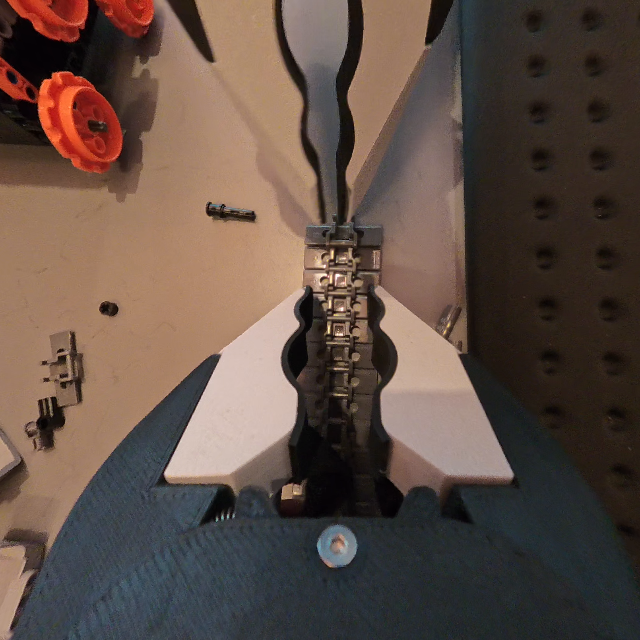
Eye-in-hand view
- Please estimate how far the point at (70, 339) lies from the point at (498, 55). Report lengths in metres. Reply in plain English.
- 0.250 m or so.
- Please estimate how far the point at (190, 446) lies from the point at (539, 348). Report lengths in metres. Reply in plain English.
- 0.131 m or so.
- Please estimate how far the point at (22, 402) lies from the point at (574, 66). Report lengths in metres. Reply in plain English.
- 0.312 m or so.
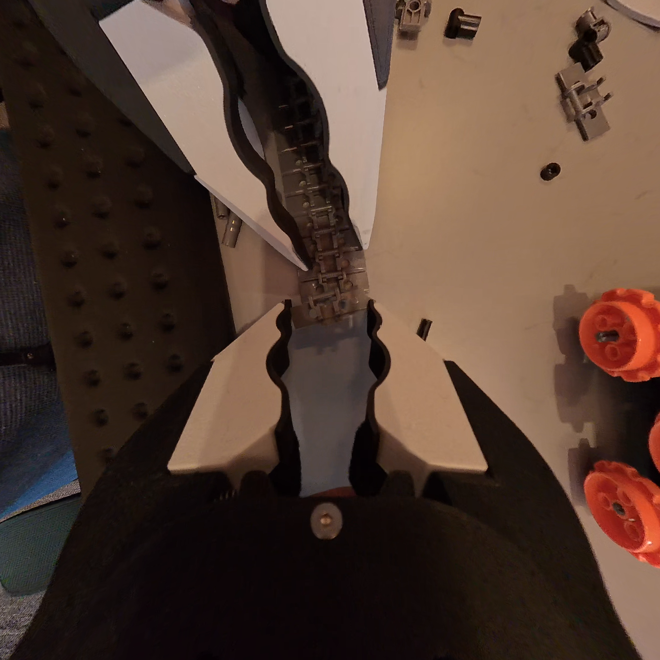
- Please estimate how far the point at (330, 293) lies from the point at (182, 307). Report lengths in metres. Reply in plain English.
- 0.078 m or so.
- Please estimate how far the point at (29, 415) lies from the point at (3, 617). Report lengths in metres. Reply in plain English.
- 1.792 m or so.
- Please estimate how far the point at (473, 240) lies from the point at (134, 317). Report lengths in metres. Reply in plain English.
- 0.185 m or so.
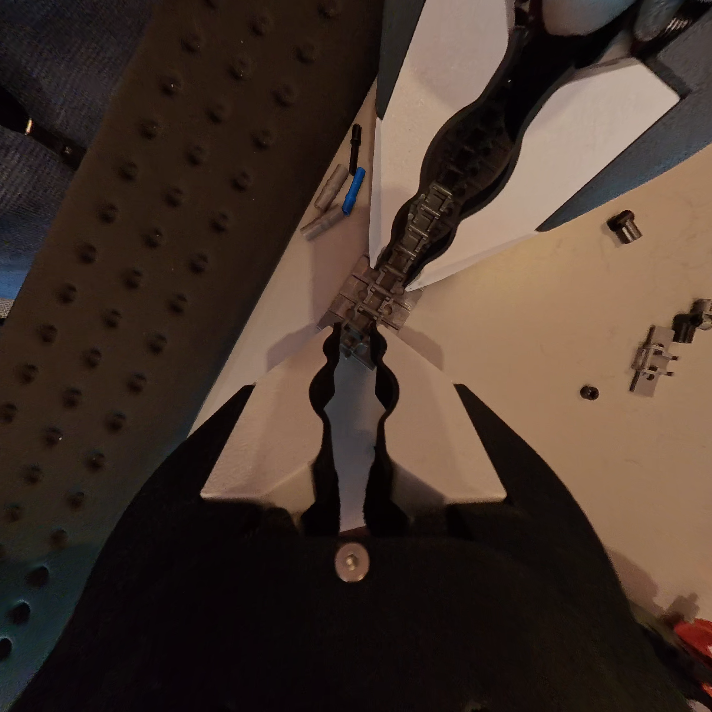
- Please estimate how far the point at (252, 521) lies from the point at (296, 45). Report lengths in metres. Reply in plain English.
- 0.190 m or so.
- Please estimate how far the point at (512, 460) lies from the point at (283, 257). Report lengths in metres. Reply in plain English.
- 0.141 m or so.
- Please estimate how far the point at (699, 197) lies from the point at (580, 500). Report lengths in metres. Reply in plain English.
- 0.177 m or so.
